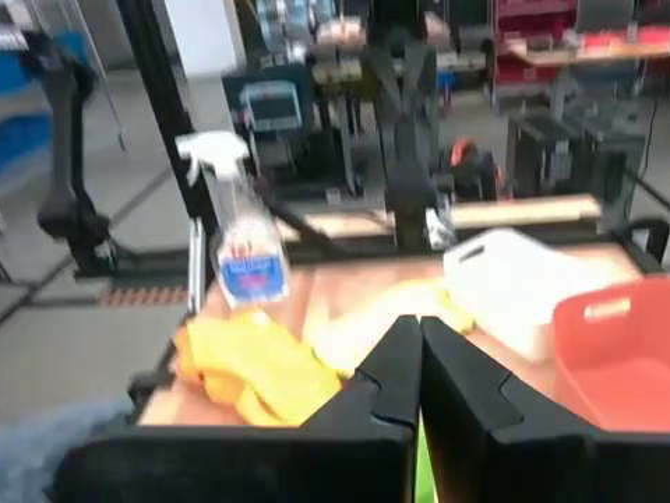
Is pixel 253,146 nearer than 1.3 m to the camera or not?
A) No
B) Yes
A) No
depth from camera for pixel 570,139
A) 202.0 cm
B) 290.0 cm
A) 202.0 cm
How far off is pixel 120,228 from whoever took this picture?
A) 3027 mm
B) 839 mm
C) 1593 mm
A) 3027 mm
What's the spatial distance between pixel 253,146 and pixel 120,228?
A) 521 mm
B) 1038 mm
B) 1038 mm
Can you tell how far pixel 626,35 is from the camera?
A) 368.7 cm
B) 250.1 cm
B) 250.1 cm
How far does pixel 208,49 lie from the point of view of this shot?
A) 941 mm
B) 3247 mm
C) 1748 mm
B) 3247 mm
